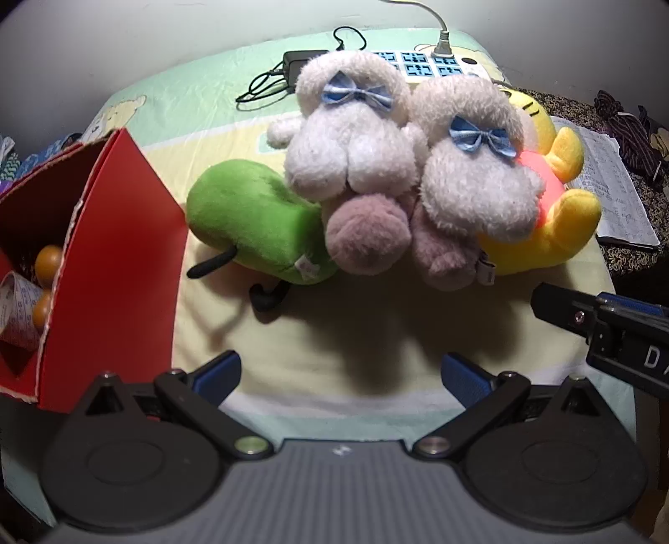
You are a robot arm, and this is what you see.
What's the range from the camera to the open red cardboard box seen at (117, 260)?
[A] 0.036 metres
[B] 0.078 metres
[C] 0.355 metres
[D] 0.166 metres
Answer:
[D] 0.166 metres
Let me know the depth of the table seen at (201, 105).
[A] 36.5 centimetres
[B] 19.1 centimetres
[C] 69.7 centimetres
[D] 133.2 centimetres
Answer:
[A] 36.5 centimetres
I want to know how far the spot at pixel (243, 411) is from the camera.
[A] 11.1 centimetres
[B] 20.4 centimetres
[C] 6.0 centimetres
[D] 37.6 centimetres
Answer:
[B] 20.4 centimetres
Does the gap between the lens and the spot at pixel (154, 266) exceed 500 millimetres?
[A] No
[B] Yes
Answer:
[A] No
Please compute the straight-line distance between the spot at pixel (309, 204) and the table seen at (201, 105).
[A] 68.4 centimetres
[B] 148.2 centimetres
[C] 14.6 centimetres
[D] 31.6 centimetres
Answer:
[D] 31.6 centimetres
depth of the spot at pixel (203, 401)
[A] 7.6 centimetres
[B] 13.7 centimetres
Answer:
[A] 7.6 centimetres
